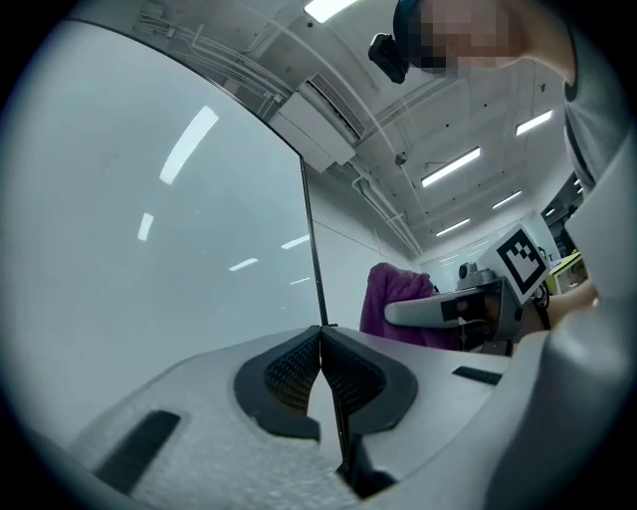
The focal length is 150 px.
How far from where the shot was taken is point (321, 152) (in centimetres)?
154.4

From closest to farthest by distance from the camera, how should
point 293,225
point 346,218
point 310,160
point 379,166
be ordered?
1. point 293,225
2. point 310,160
3. point 346,218
4. point 379,166

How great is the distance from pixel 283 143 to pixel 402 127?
263.3cm

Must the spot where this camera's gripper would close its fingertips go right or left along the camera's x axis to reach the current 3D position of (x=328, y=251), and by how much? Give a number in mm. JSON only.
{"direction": "right", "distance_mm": 118}

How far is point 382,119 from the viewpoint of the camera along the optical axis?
1.551 m

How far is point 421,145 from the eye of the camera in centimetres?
212.2

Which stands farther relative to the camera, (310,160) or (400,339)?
(310,160)

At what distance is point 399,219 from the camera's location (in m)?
2.795

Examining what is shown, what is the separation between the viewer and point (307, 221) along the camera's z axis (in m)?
0.368

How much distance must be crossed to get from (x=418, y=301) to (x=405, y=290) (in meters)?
0.021

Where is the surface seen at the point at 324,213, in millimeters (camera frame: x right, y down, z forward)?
(98, -469, 1839)

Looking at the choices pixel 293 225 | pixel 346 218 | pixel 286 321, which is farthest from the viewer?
pixel 346 218

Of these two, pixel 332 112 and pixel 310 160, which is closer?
pixel 332 112

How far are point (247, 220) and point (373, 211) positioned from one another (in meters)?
3.595

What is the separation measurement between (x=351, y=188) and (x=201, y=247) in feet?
9.970

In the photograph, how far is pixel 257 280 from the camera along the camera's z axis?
0.203m

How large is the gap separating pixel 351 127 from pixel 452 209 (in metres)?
4.146

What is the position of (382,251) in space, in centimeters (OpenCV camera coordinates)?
(132.7, 0.5, 290.5)

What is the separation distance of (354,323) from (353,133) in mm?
2052

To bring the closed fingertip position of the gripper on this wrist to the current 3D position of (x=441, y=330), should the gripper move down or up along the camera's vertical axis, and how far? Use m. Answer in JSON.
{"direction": "down", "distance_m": 0.028}

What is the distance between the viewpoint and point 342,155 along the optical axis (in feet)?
5.233

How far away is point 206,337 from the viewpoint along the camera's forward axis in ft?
0.404

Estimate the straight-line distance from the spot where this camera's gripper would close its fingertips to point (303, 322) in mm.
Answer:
148

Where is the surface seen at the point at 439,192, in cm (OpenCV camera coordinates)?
(316.4, -151.6, 312.4)

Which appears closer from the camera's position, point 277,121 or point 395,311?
point 395,311

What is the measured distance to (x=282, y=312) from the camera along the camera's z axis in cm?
21.5

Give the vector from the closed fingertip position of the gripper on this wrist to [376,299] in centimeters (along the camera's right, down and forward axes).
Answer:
(6.3, 0.4, 5.7)
